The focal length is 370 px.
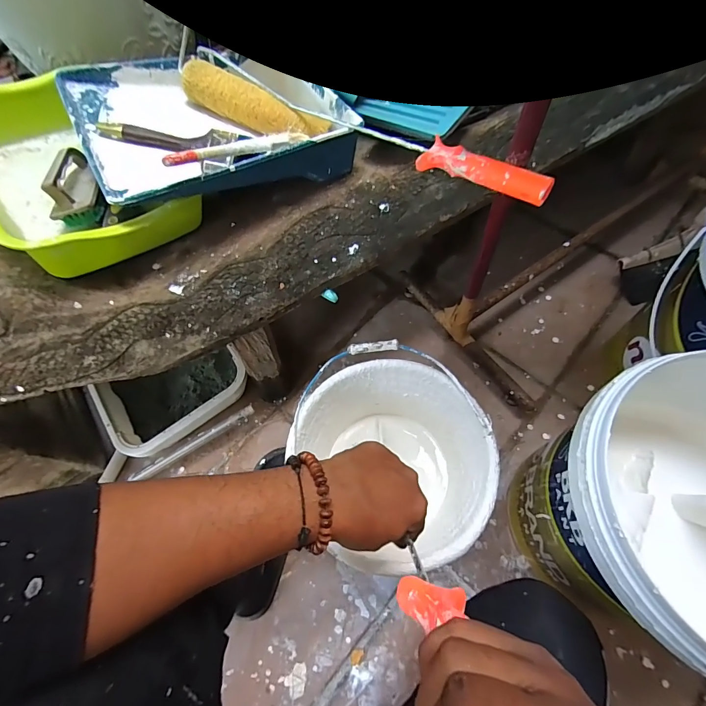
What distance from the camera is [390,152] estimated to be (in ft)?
2.00

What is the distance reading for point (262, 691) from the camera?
22.56 inches

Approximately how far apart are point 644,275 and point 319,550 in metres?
0.91

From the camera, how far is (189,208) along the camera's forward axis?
50.3cm

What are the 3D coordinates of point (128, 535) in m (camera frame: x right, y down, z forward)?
(-0.114, 0.093, 0.186)

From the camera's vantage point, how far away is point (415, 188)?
58.5 cm

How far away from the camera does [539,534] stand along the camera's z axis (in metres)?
0.52

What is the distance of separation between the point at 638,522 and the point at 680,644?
0.521ft

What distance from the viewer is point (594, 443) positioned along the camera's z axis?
0.37m

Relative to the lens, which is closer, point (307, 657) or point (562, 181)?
point (307, 657)

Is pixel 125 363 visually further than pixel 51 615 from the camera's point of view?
Yes

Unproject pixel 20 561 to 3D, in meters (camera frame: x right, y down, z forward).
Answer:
(-0.144, 0.091, 0.159)

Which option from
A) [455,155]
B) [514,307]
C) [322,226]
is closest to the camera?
[455,155]

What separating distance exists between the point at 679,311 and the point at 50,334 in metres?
0.87

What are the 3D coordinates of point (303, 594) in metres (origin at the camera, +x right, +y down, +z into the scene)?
(-0.085, 0.415, 0.627)

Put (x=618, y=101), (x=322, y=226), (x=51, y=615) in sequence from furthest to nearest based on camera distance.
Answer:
1. (x=618, y=101)
2. (x=322, y=226)
3. (x=51, y=615)

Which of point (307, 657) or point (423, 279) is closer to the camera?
point (307, 657)

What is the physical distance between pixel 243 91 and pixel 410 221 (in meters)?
0.32

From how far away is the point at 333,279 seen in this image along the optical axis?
570 millimetres

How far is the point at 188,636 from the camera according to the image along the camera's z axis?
9.92 inches

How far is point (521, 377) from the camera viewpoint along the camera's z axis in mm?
762

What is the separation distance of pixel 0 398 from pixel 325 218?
0.49 m

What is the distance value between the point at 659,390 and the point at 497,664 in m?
0.55
